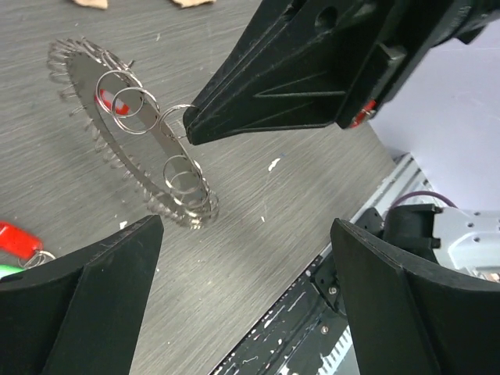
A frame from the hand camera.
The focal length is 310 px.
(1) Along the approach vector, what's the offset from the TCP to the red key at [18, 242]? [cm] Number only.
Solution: 5.7
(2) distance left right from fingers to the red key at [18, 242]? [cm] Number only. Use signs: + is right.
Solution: -21.2
